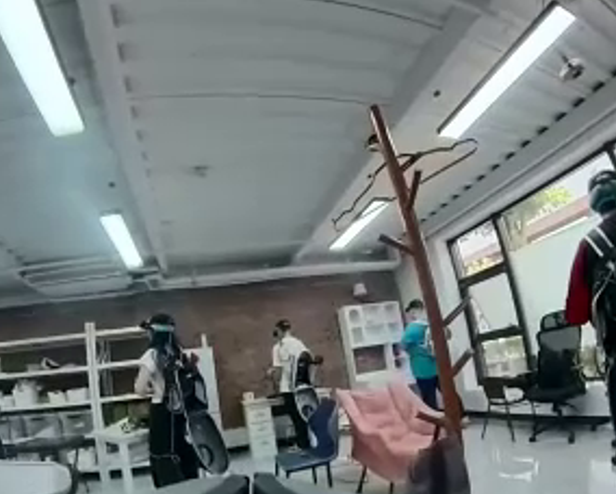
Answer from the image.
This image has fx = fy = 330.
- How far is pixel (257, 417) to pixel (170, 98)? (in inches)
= 142.2
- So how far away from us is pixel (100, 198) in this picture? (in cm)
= 277.1
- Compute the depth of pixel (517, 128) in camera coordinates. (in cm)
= 307.8
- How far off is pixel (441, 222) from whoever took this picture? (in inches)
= 185.0
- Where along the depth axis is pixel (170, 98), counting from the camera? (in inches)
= 80.7
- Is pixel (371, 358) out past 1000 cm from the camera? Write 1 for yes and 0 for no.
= 0
